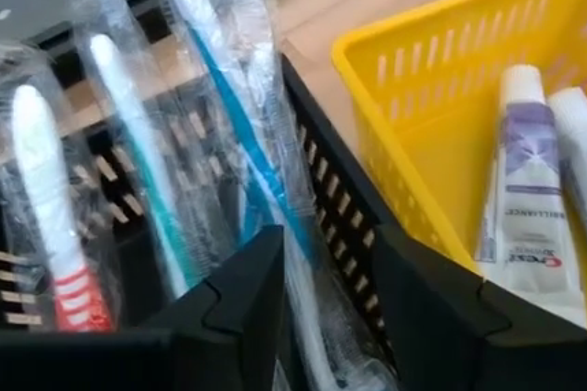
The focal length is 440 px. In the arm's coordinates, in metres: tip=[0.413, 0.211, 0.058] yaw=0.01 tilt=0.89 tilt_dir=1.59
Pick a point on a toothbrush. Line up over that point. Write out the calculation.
Toothbrush: at (58, 228)
Going straight down, the gripper lands at: (329, 269)
Offset right in the image: about -0.067 m
Offset up in the image: about 0.005 m
Image right, in the arm's axes = (cos(yaw), sin(yaw)) = (cos(0.01), sin(0.01)) = (1.000, 0.010)
Image up, in the arm's axes = (-sin(yaw), cos(yaw)) = (-0.010, 1.000)
Move = offset right * image right + offset up * image up = -0.067 * (1.000, 0.010) + 0.005 * (-0.010, 1.000) = (-0.067, 0.004) m
Target = tip + move = (0.413, 0.211) + (-0.067, 0.004) = (0.346, 0.215) m
Distance to move = sqrt((-0.067)^2 + 0.004^2) = 0.067 m
Lined up to begin with (within 0.02 m)? 0.067 >= 0.02, so no
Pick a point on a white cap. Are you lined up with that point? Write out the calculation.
White cap: at (520, 79)
Going straight down, the gripper lands at: (329, 269)
Offset right in the image: about 0.082 m
Offset up in the image: about 0.084 m
Image right, in the arm's axes = (cos(yaw), sin(yaw)) = (cos(0.01), sin(0.01)) = (1.000, 0.010)
Image up, in the arm's axes = (-sin(yaw), cos(yaw)) = (-0.010, 1.000)
Move = offset right * image right + offset up * image up = 0.082 * (1.000, 0.010) + 0.084 * (-0.010, 1.000) = (0.081, 0.085) m
Target = tip + move = (0.413, 0.211) + (0.081, 0.085) = (0.494, 0.296) m
Distance to move = sqrt(0.081^2 + 0.085^2) = 0.117 m
Lined up (within 0.02 m)? 0.117 >= 0.02, so no
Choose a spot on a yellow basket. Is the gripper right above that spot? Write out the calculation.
Yellow basket: at (571, 17)
Going straight down, the gripper lands at: (329, 269)
Offset right in the image: about 0.101 m
Offset up in the image: about 0.102 m
Image right, in the arm's axes = (cos(yaw), sin(yaw)) = (cos(0.01), sin(0.01)) = (1.000, 0.010)
Image up, in the arm's axes = (-sin(yaw), cos(yaw)) = (-0.010, 1.000)
Move = offset right * image right + offset up * image up = 0.101 * (1.000, 0.010) + 0.102 * (-0.010, 1.000) = (0.100, 0.103) m
Target = tip + move = (0.413, 0.211) + (0.100, 0.103) = (0.513, 0.314) m
Distance to move = sqrt(0.100^2 + 0.103^2) = 0.144 m
Lined up (within 0.02 m)? 0.144 >= 0.02, so no
